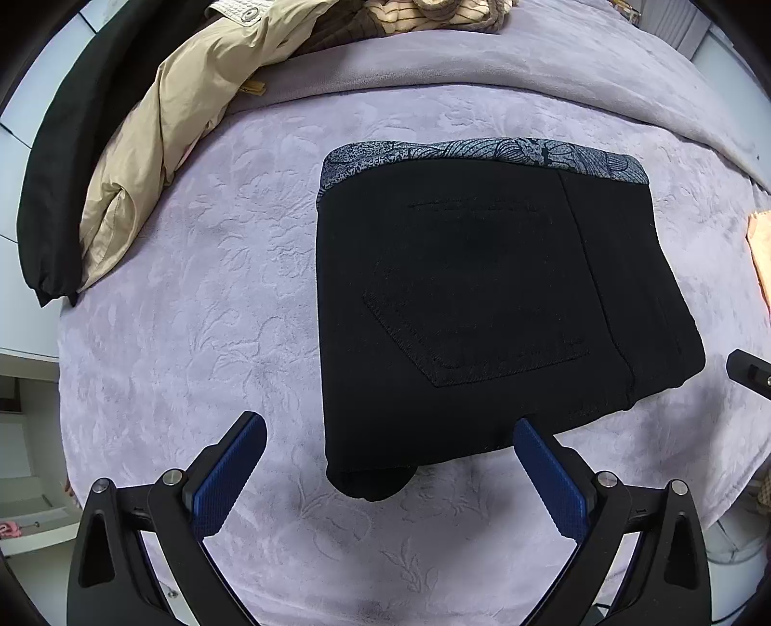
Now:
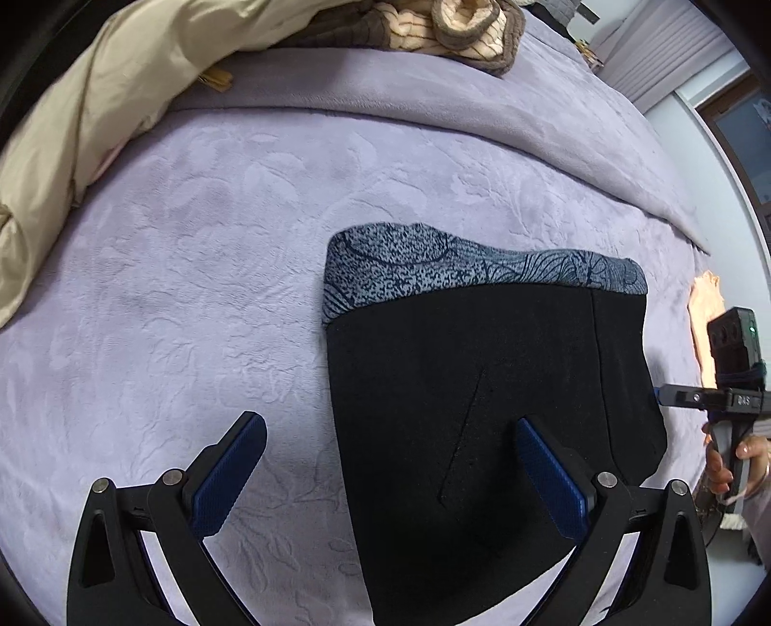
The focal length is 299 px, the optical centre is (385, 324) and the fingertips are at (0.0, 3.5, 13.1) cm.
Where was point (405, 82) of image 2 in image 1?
[393, 56]
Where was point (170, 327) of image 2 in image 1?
[235, 241]
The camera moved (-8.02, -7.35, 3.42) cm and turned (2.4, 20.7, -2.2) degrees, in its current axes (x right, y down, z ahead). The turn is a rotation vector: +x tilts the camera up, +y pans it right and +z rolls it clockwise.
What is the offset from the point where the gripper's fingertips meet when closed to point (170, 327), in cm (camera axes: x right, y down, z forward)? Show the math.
Same point in image 1: (235, 241)
Lens distortion: too large to triangulate
Estimated depth ≈ 13.7 cm
Right of the camera ≈ -12.2 cm
Down from the camera ≈ 0.2 cm
From the fingertips = (right, down, depth) − fingertips = (-12.2, 0.2, 13.7) − (0.0, 3.5, 13.1) = (-12.2, -3.3, 0.6) cm
Between the fingers? no
